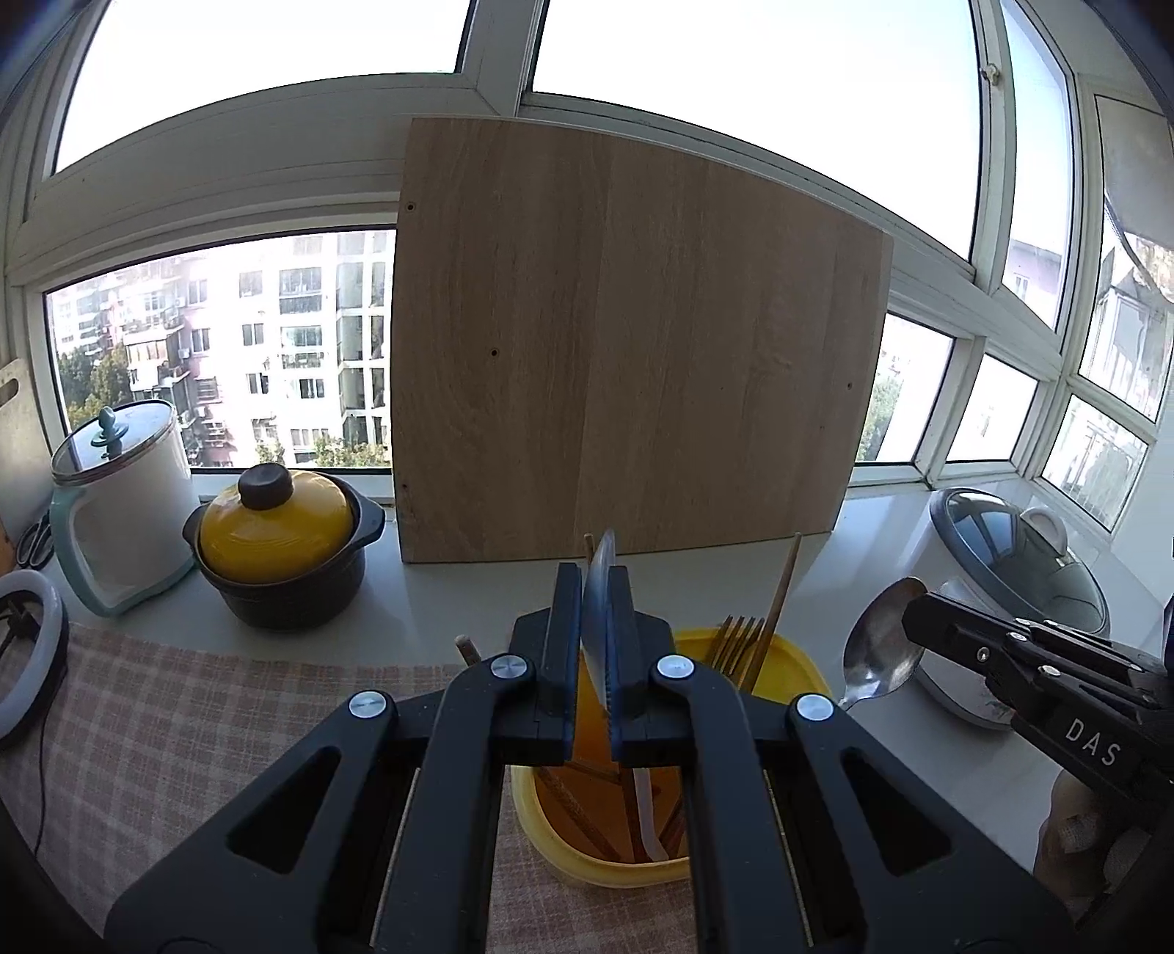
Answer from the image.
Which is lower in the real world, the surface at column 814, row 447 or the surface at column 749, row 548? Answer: The surface at column 749, row 548.
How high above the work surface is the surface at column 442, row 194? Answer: 0.338 metres.
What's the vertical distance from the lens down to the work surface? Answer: 0.305 metres.
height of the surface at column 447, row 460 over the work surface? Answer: 0.110 metres.
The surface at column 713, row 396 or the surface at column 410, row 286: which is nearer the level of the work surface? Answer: The surface at column 713, row 396.
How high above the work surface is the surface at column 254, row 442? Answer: 0.062 metres.
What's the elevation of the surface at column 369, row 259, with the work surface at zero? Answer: 0.277 metres.
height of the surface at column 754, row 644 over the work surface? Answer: 0.140 metres.
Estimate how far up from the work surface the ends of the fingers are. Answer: 0.214 metres.
